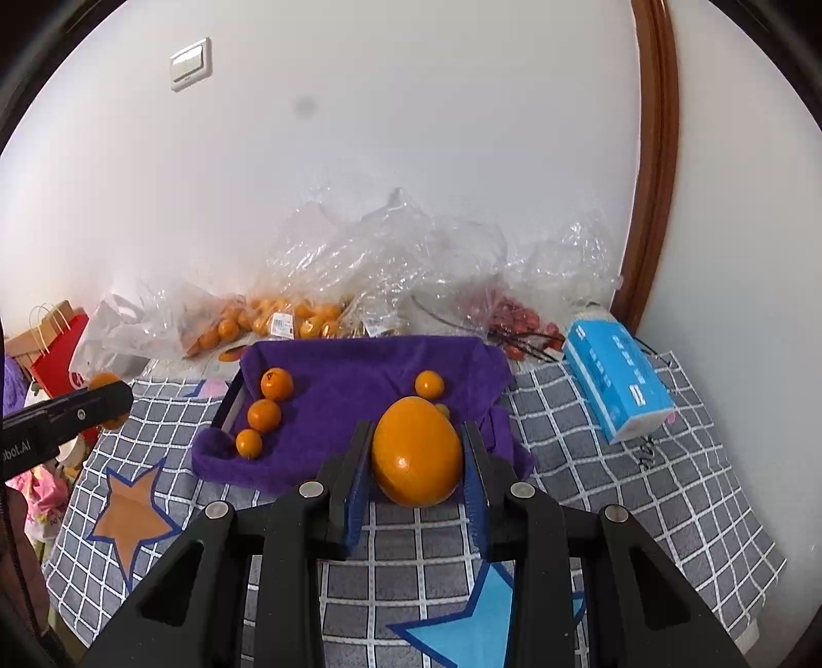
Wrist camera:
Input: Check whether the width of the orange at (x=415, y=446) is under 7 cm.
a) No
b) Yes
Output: b) Yes
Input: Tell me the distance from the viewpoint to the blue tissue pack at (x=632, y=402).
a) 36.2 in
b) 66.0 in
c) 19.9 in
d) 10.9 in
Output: d) 10.9 in
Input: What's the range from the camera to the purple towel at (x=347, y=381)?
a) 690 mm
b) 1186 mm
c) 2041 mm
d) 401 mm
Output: d) 401 mm
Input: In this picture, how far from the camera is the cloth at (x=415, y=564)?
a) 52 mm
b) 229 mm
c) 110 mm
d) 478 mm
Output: b) 229 mm
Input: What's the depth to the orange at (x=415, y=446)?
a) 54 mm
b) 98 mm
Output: b) 98 mm
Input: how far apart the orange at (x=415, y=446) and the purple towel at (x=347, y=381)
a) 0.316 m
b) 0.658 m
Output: a) 0.316 m
